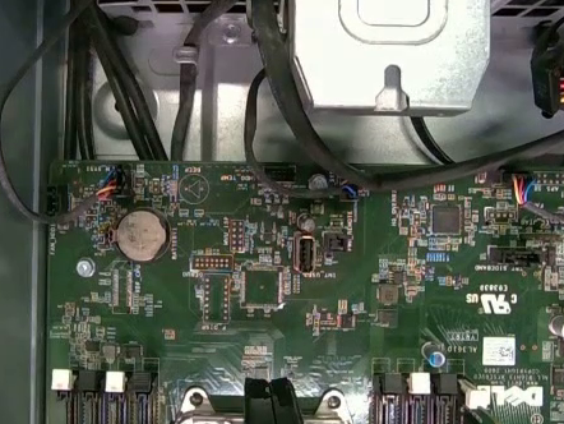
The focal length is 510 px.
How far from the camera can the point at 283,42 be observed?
134 millimetres

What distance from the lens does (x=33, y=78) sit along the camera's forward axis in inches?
7.35

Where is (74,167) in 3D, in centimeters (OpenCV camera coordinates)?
(-8.5, -1.8, 20.0)

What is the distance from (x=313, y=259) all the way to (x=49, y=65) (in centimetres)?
13.5

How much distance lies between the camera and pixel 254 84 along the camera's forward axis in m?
0.213

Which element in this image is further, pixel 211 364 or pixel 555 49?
pixel 211 364

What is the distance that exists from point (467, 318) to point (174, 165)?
13.4 centimetres

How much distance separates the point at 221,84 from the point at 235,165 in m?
0.039

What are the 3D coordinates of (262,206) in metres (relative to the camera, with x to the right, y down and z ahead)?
(-0.008, -0.002, 0.206)

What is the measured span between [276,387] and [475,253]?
106 mm

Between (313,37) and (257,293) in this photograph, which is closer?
(313,37)

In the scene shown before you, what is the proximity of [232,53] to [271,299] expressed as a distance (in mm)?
106

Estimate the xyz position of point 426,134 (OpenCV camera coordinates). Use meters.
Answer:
(0.059, -0.032, 0.210)

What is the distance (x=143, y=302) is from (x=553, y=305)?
0.545 ft

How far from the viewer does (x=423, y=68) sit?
125mm

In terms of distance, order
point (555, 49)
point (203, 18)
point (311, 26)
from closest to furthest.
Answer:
point (311, 26) < point (555, 49) < point (203, 18)

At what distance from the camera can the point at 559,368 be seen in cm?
21.4

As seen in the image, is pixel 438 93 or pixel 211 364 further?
pixel 211 364

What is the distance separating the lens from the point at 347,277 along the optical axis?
209mm

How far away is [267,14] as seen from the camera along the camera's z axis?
134mm

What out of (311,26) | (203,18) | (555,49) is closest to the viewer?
(311,26)

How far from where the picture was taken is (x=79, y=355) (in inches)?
8.02

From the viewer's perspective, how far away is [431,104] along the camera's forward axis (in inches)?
4.93
